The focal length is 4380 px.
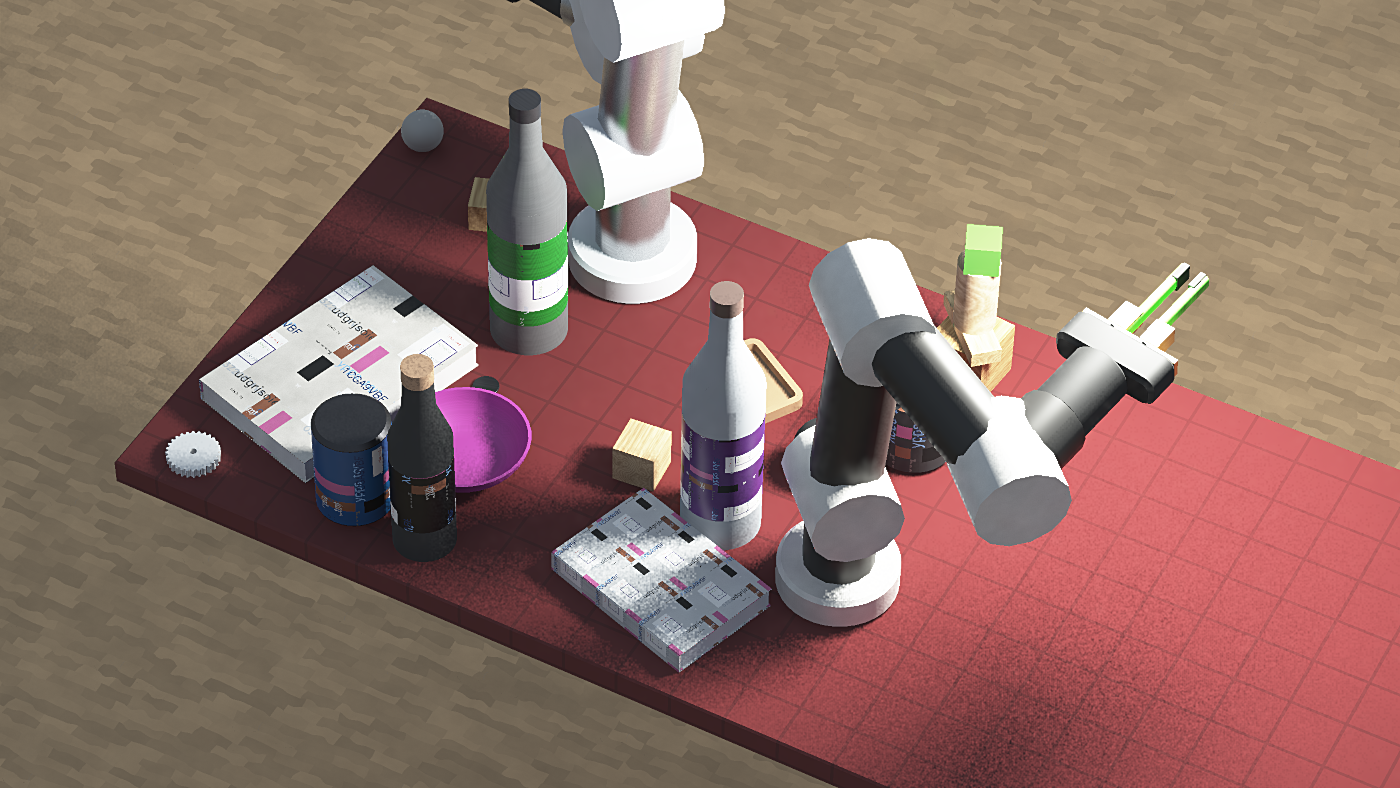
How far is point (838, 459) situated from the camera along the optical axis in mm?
3877

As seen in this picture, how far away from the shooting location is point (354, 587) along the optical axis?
517.5 cm

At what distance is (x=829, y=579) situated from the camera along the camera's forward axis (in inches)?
157.14

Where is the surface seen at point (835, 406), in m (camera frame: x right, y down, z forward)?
(0.119, 0.011, 3.839)

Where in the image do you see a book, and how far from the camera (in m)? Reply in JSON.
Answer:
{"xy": [332, 364], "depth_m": 4.184}

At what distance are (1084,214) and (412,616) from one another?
3.543 ft

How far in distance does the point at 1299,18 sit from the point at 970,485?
2335 mm

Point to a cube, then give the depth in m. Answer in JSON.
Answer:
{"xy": [641, 454], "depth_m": 4.092}

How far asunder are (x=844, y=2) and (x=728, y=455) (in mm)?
2023

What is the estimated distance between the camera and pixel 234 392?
4.157 meters

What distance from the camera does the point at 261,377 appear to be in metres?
4.171

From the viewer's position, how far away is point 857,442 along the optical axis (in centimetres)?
385.9

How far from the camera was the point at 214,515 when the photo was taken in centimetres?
411.0

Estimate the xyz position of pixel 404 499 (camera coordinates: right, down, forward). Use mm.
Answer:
(-269, 96, 3994)

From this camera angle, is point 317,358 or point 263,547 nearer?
point 317,358

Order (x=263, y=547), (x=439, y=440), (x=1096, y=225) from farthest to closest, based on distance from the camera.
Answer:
1. (x=1096, y=225)
2. (x=263, y=547)
3. (x=439, y=440)

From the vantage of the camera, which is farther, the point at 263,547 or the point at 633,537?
the point at 263,547

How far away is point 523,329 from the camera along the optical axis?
4.210 metres

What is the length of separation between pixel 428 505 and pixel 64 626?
4.089ft
